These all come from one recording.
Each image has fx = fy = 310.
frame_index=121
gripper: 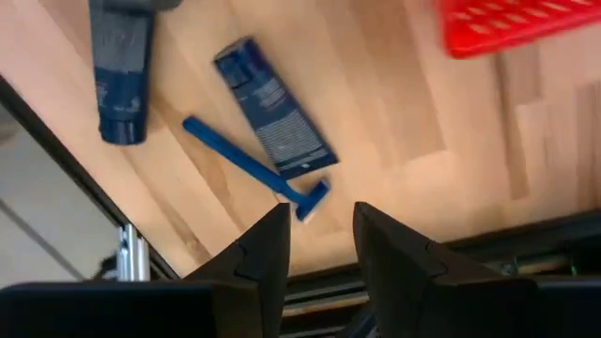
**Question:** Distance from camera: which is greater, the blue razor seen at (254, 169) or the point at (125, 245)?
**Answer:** the point at (125, 245)

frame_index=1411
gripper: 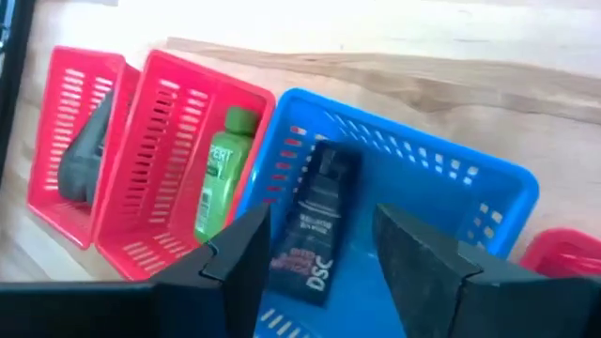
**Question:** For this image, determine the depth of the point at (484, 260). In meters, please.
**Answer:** about 0.065 m

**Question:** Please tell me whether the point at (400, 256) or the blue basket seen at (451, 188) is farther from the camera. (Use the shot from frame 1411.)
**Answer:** the blue basket seen at (451, 188)

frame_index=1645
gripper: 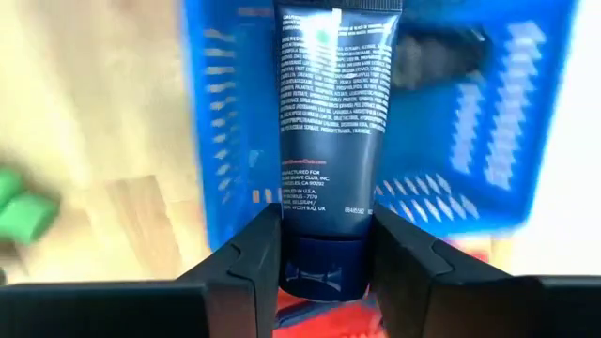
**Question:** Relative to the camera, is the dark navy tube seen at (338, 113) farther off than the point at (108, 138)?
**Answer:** no

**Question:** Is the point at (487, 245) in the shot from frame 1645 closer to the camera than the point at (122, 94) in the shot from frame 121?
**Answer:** no

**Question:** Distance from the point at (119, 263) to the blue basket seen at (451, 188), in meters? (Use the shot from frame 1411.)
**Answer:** about 0.222 m

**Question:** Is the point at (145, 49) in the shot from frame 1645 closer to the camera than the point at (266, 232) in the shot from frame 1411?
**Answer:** no

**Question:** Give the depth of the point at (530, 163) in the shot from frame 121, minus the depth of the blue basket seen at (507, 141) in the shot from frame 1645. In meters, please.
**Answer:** 0.050 m

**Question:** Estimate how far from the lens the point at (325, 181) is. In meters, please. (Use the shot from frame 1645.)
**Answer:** about 0.079 m

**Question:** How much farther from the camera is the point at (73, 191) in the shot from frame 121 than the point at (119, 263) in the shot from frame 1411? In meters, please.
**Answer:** 0.057 m

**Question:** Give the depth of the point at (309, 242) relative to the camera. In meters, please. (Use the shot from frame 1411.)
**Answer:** about 0.183 m

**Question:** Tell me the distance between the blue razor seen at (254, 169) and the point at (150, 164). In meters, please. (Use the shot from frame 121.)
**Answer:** about 0.089 m

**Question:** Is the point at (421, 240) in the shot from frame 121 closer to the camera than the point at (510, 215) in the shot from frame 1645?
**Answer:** yes

